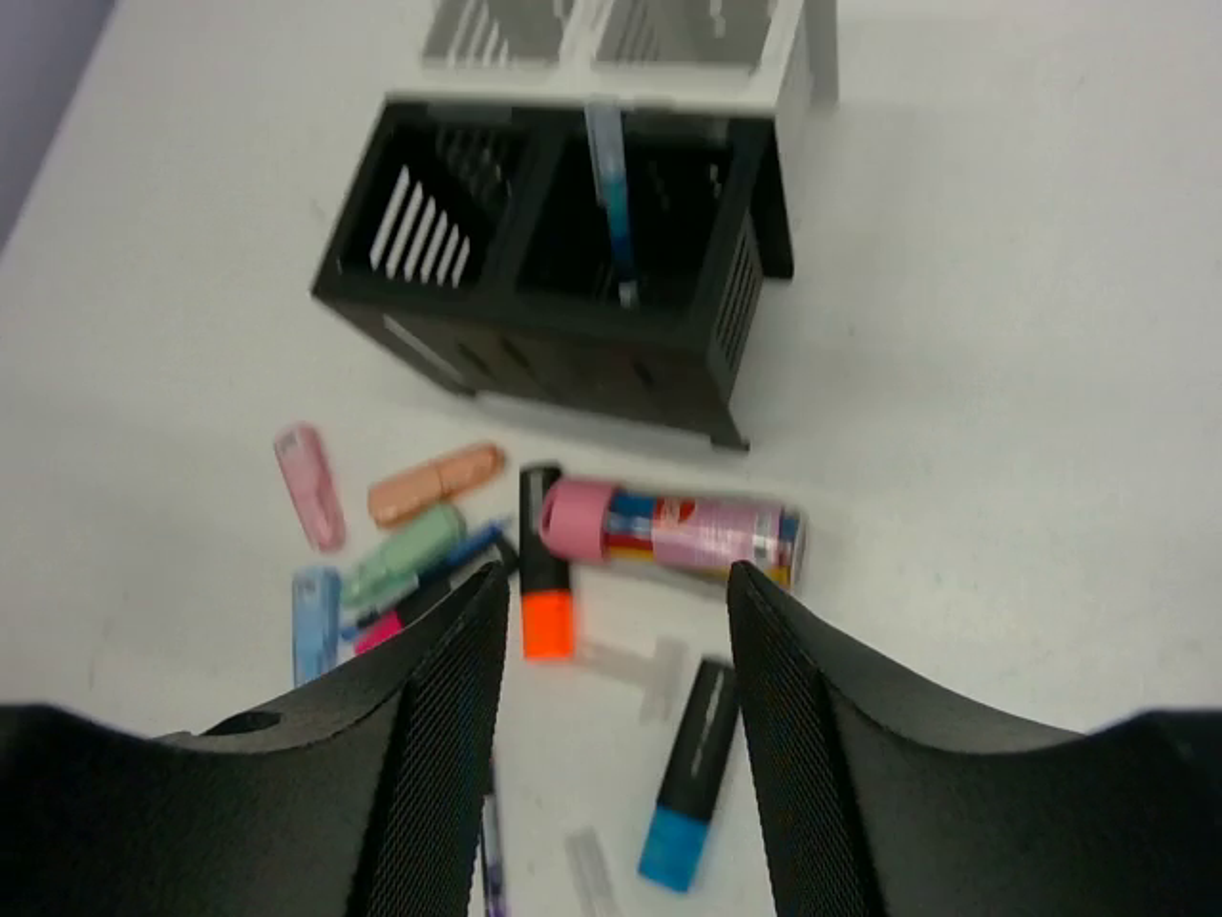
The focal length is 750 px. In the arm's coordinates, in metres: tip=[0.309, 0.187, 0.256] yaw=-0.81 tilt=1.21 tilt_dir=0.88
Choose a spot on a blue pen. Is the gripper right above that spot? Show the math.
Blue pen: at (485, 535)
Going straight down, the gripper lands at: (768, 652)
Gap right in the picture ≈ -0.150 m
Gap up in the picture ≈ 0.066 m
Picture right, in the arm's axes = (cos(yaw), sin(yaw)) = (cos(-0.81), sin(-0.81)) = (0.689, -0.724)
Picture up, in the arm's axes = (-sin(yaw), cos(yaw)) = (0.724, 0.689)
Move = gap right × picture right + gap up × picture up = -0.150 × (0.689, -0.724) + 0.066 × (0.724, 0.689) = (-0.056, 0.154) m
Target = tip + move = (0.309, 0.187) + (-0.056, 0.154) = (0.253, 0.341) m
Distance to move = √((-0.056)² + 0.154²) = 0.164 m
Lined up (within 0.02 m)? 0.164 ≥ 0.02, so no
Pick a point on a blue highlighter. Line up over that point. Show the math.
Blue highlighter: at (690, 791)
Going straight down, the gripper lands at: (768, 652)
Gap right in the picture ≈ -0.037 m
Gap up in the picture ≈ -0.064 m
Picture right, in the arm's axes = (cos(yaw), sin(yaw)) = (cos(-0.81), sin(-0.81)) = (0.689, -0.724)
Picture up, in the arm's axes = (-sin(yaw), cos(yaw)) = (0.724, 0.689)
Move = gap right × picture right + gap up × picture up = -0.037 × (0.689, -0.724) + (-0.064) × (0.724, 0.689) = (-0.072, -0.017) m
Target = tip + move = (0.309, 0.187) + (-0.072, -0.017) = (0.237, 0.170) m
Distance to move = √((-0.072)² + (-0.017)²) = 0.074 m
Lined up to begin with (within 0.02 m)? 0.074 ≥ 0.02, so no
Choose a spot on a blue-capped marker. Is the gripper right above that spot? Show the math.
Blue-capped marker: at (316, 583)
Going straight down, the gripper lands at: (768, 652)
Gap right in the picture ≈ -0.254 m
Gap up in the picture ≈ 0.043 m
Picture right, in the arm's axes = (cos(yaw), sin(yaw)) = (cos(-0.81), sin(-0.81)) = (0.689, -0.724)
Picture up, in the arm's axes = (-sin(yaw), cos(yaw)) = (0.724, 0.689)
Move = gap right × picture right + gap up × picture up = -0.254 × (0.689, -0.724) + 0.043 × (0.724, 0.689) = (-0.144, 0.214) m
Target = tip + move = (0.309, 0.187) + (-0.144, 0.214) = (0.165, 0.401) m
Distance to move = √((-0.144)² + 0.214²) = 0.258 m
Lined up (within 0.02 m)? 0.258 ≥ 0.02, so no
